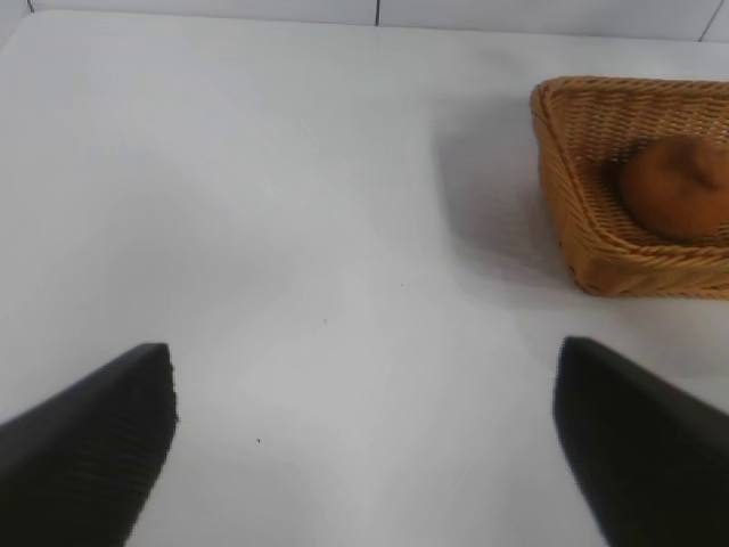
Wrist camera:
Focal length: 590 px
What is the distance between the camera and pixel (189, 448)? No need to be exact.
=> Pixel (189, 448) sits about 14 in away.
Which is farther from the spot the photo was taken from, pixel (431, 460) or pixel (632, 192)?
=> Looks like pixel (632, 192).
Depth of pixel (587, 233) from the viewer? No need to be exact.
=> Looks like 15 in.
Distance from camera to pixel (308, 109): does it exceed 13 in? True or false?
=> true
Find the distance between pixel (65, 521) and the camera. No need to be exact.
=> 3 in.
How far does pixel (64, 271) lie from the point of view of this shot? No need to be exact.
=> Approximately 17 in.
Checking: how far is pixel (587, 233) from pixel (431, 460)? No need to be exact.
=> Best guess: 7 in.
